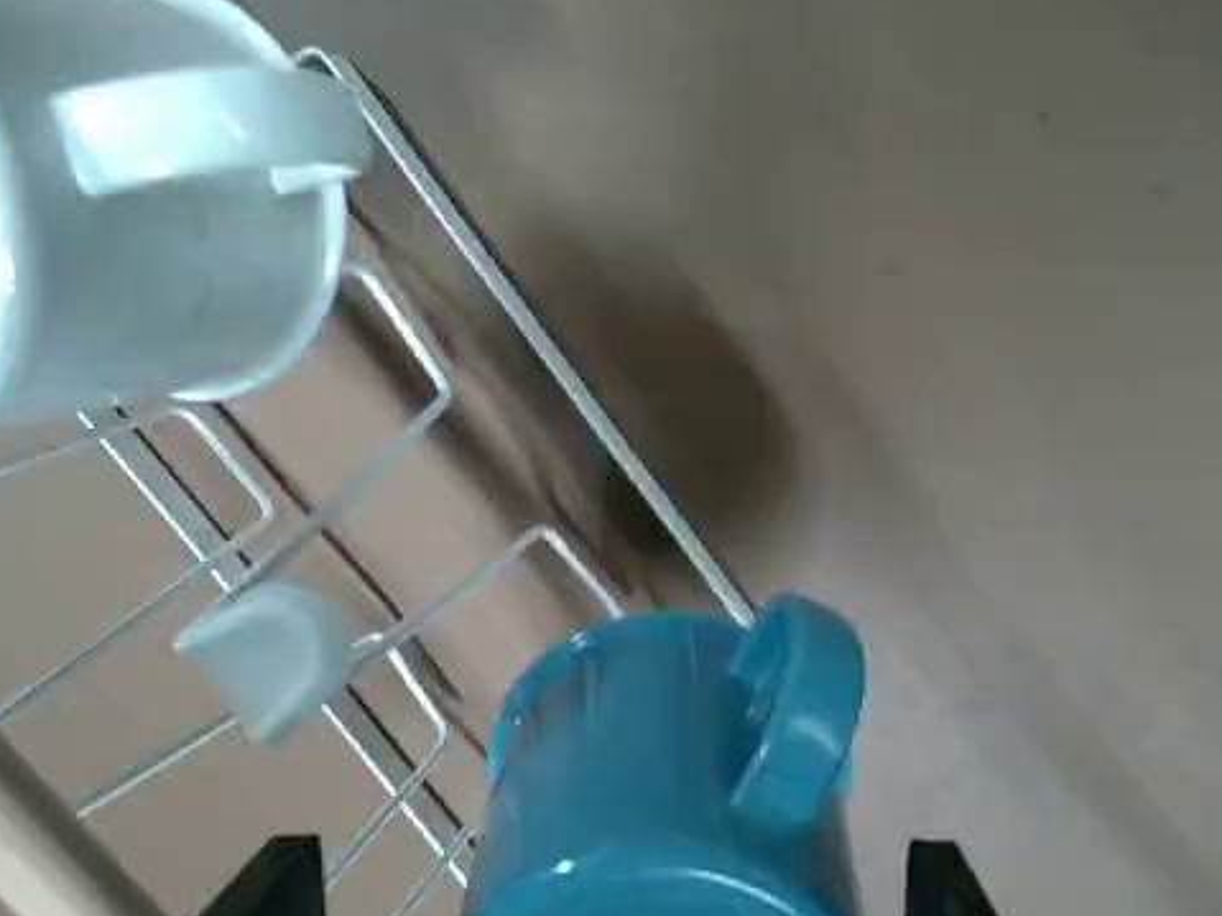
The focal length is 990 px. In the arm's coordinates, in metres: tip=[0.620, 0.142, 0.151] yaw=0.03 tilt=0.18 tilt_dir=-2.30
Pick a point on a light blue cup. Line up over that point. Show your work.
Light blue cup: at (669, 907)
Spot straight below the gripper: (620, 855)
Offset right in the image ≈ 0.010 m
Offset up in the image ≈ 0.003 m
Image right, in the arm's axes = (cos(yaw), sin(yaw)) = (cos(0.03), sin(0.03)) = (1.000, 0.030)
Image up, in the arm's axes = (-sin(yaw), cos(yaw)) = (-0.030, 1.000)
Move = offset right × image right + offset up × image up = 0.010 × (1.000, 0.030) + 0.003 × (-0.030, 1.000) = (0.010, 0.003) m
Goal = tip + move = (0.620, 0.142) + (0.010, 0.003) = (0.630, 0.145) m
Distance to move = √(0.010² + 0.003²) = 0.010 m
Lined up already (within 0.02 m)? 0.010 < 0.02, so yes
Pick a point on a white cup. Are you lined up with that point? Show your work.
White cup: at (82, 192)
Spot straight below the gripper: (620, 855)
Offset right in the image ≈ -0.067 m
Offset up in the image ≈ 0.099 m
Image right, in the arm's axes = (cos(yaw), sin(yaw)) = (cos(0.03), sin(0.03)) = (1.000, 0.030)
Image up, in the arm's axes = (-sin(yaw), cos(yaw)) = (-0.030, 1.000)
Move = offset right × image right + offset up × image up = -0.067 × (1.000, 0.030) + 0.099 × (-0.030, 1.000) = (-0.070, 0.097) m
Goal = tip + move = (0.620, 0.142) + (-0.070, 0.097) = (0.550, 0.239) m
Distance to move = √((-0.070)² + 0.097²) = 0.120 m
Lined up (within 0.02 m)? 0.120 ≥ 0.02, so no
